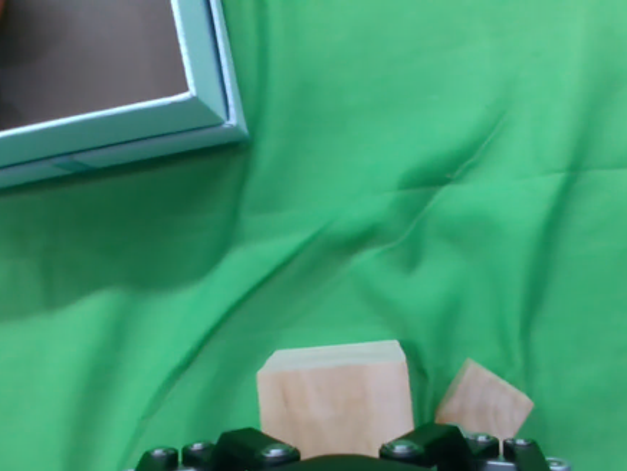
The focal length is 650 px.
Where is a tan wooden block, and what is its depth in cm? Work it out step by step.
Position in the image: (485, 405)
Opposite edges: (450, 388), (518, 429)
Apparent size = √((518 − 450)² + (429 − 388)²) = 79 px
Physical size ≈ 3.3 cm
Depth = focal length × physical size / apparent size = 650 × 3.3 / 79 = 27.2 cm
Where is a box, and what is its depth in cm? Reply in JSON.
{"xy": [98, 78], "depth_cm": 30.4}
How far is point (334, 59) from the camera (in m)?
0.307
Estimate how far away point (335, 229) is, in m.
0.305
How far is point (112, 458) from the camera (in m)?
0.305
